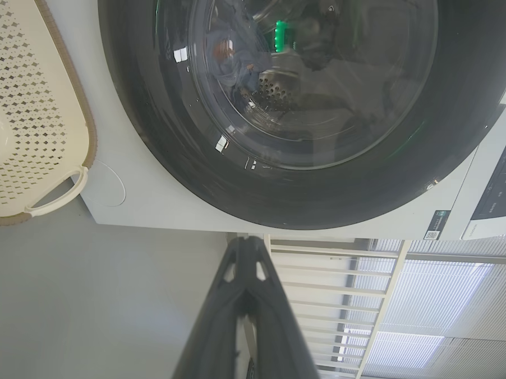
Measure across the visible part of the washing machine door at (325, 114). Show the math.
True size ~ 44.0 cm
Edge pixels: (127, 114), (497, 114)
Apparent size = 497 - 127 = 370 px
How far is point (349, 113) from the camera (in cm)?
38.2
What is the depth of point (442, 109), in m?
0.315
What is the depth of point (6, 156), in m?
0.414
